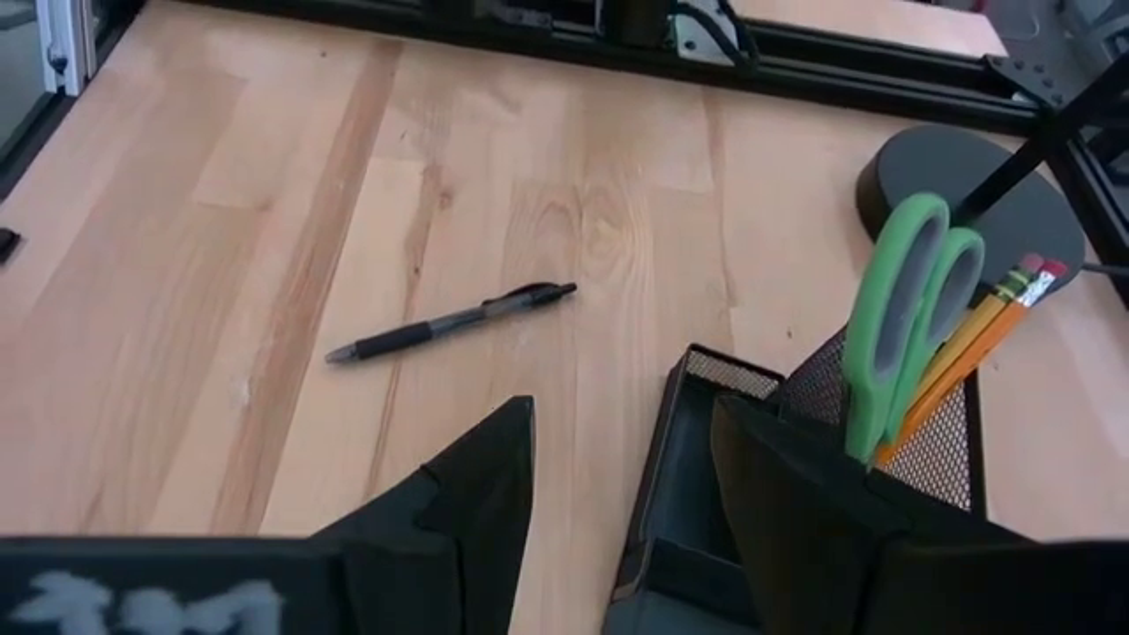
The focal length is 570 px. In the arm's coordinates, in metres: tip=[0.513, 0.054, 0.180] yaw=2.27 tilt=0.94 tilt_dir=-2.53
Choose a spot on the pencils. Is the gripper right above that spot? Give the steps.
Pencils: at (992, 325)
Where the gripper would land: (540, 573)
Gap right in the image ~ 0.164 m
Gap up in the image ~ 0.075 m
Image right, in the arm's axes = (cos(yaw), sin(yaw)) = (cos(2.27), sin(2.27)) = (-0.644, 0.765)
Image up, in the arm's axes = (-sin(yaw), cos(yaw)) = (-0.765, -0.644)
Move = gap right * image right + gap up * image up = 0.164 * (-0.644, 0.765) + 0.075 * (-0.765, -0.644) = (-0.163, 0.077) m
Goal = tip + move = (0.513, 0.054) + (-0.163, 0.077) = (0.350, 0.131) m
Distance to move = sqrt((-0.163)**2 + 0.077**2) = 0.180 m
Lined up (within 0.02 m)? 0.180 >= 0.02, so no
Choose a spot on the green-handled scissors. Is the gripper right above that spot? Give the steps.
Green-handled scissors: at (904, 309)
Where the gripper would land: (540, 573)
Gap right in the image ~ 0.114 m
Gap up in the image ~ 0.067 m
Image right, in the arm's axes = (cos(yaw), sin(yaw)) = (cos(2.27), sin(2.27)) = (-0.644, 0.765)
Image up, in the arm's axes = (-sin(yaw), cos(yaw)) = (-0.765, -0.644)
Move = gap right * image right + gap up * image up = 0.114 * (-0.644, 0.765) + 0.067 * (-0.765, -0.644) = (-0.125, 0.044) m
Goal = tip + move = (0.513, 0.054) + (-0.125, 0.044) = (0.388, 0.098) m
Distance to move = sqrt((-0.125)**2 + 0.044**2) = 0.133 m
Lined up (within 0.02 m)? 0.133 >= 0.02, so no
